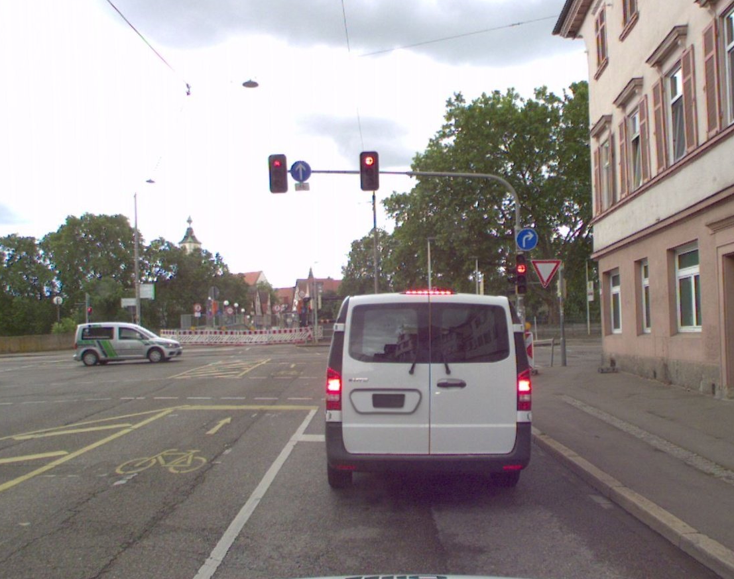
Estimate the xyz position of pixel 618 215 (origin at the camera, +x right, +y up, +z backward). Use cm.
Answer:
(626, 178, -1594)

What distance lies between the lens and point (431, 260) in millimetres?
49552

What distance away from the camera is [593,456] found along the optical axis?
720 cm

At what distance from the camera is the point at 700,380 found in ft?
38.3

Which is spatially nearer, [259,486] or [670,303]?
[259,486]

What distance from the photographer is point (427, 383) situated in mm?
5214

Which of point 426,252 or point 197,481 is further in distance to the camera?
point 426,252

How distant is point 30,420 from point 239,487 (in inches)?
272

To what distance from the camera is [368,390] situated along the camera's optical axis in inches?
206

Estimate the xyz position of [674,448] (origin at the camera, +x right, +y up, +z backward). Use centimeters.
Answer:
(383, -197, -778)

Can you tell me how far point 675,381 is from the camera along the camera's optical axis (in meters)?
12.7

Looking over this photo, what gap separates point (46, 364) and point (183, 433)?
19426 mm

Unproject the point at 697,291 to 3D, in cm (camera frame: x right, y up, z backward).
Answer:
(618, -6, -1185)

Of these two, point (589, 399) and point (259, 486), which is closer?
point (259, 486)

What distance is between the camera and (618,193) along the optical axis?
1612 centimetres

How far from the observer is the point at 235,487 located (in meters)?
6.49

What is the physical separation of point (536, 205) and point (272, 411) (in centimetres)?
3738

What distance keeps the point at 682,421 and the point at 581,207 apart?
1046cm

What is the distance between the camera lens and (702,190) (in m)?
11.6

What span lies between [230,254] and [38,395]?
1907 centimetres

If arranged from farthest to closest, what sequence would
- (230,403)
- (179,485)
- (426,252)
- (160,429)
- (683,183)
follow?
(426,252)
(230,403)
(683,183)
(160,429)
(179,485)

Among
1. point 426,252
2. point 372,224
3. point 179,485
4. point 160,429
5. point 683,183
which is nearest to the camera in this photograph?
point 179,485

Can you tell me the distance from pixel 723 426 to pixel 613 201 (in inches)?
328
